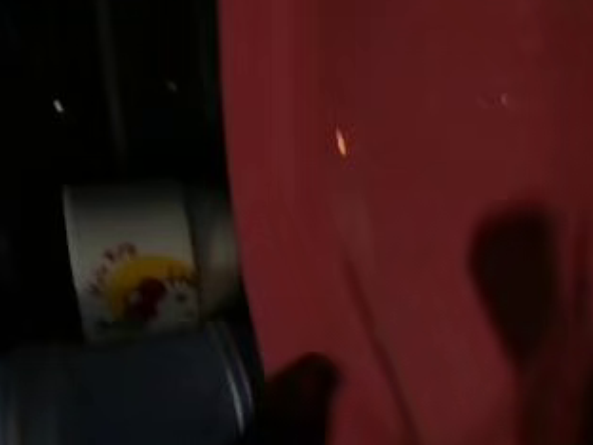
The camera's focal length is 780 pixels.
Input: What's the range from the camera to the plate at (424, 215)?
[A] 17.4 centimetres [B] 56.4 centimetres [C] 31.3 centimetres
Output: A
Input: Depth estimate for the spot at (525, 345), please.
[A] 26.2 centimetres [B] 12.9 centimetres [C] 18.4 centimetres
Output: B
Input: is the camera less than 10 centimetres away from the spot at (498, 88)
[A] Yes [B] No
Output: B
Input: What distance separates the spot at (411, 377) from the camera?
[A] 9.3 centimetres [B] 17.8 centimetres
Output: B
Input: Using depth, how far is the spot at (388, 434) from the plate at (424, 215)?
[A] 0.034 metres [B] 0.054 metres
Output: B
